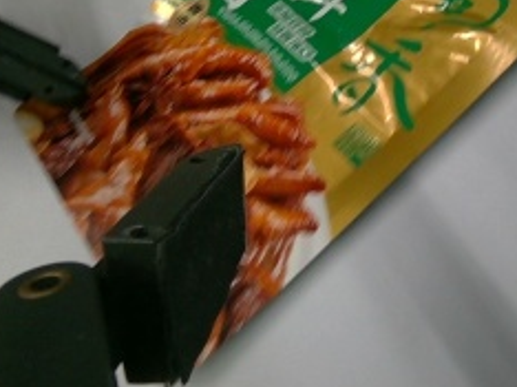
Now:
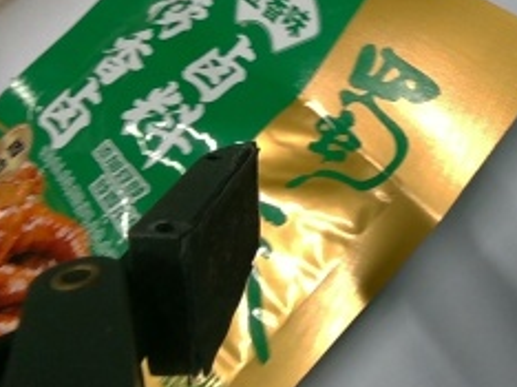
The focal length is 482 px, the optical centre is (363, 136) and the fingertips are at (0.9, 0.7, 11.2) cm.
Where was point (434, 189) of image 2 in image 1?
out of view
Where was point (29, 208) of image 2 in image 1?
[212, 46]
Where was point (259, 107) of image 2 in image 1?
out of view
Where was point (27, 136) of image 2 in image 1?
[205, 1]
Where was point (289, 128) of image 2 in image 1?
out of view
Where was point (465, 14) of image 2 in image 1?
out of view
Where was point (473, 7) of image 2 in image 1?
out of view
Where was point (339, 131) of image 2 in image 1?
out of view
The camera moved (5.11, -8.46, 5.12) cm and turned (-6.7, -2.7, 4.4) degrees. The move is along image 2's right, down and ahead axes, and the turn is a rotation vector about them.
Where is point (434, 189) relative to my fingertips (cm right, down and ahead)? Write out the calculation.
Same point in image 1: out of view, so can't triangulate
Depth by eye ≈ 13.2 cm
Right of the camera = (x - centre x) · depth / focal length = (434 - 363) · 13.2 / 482 = 1.9 cm
Down from the camera = (y - centre y) · depth / focal length = (189 - 136) · 13.2 / 482 = 1.5 cm
Offset = (right, down, depth) - fingertips = (1.9, 1.5, 13.2) - (0.9, 0.7, 11.2) = (1.0, 0.8, 2.0) cm
Would closing now pinch that exact spot? no
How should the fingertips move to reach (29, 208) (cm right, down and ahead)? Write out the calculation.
Same point in image 1: (212, 46)
Lens distortion: small
Corrected for the turn = (212, 46) rotated by (6.7, 2.7, -4.4) degrees = (224, -1)
Disparity in y = -1 - 208 = -209 px
Pixels from centre = -1 - 136 = -137 px
Depth = (focal length · move down - pixels from centre · move ahead) / disparity = (482 · (-8.46) - (-137) · 5.12) / (-209) = (-4077.72 - (-701.44)) / (-209) = -3376.28 / (-209) = 16.2 cm
Right of the camera = (x - centre x) · depth / focal length = (29 - 363) · 16.2 / 482 = -11.2 cm
Down from the camera = (y - centre y) · depth / focal length = (208 - 136) · 16.2 / 482 = 2.4 cm
Offset = (right, down, depth) - fingertips = (-11.2, 2.4, 16.2) - (0.9, 0.7, 11.2) = (-12.1, 1.7, 5.0) cm
Would closing now pinch that exact spot? no
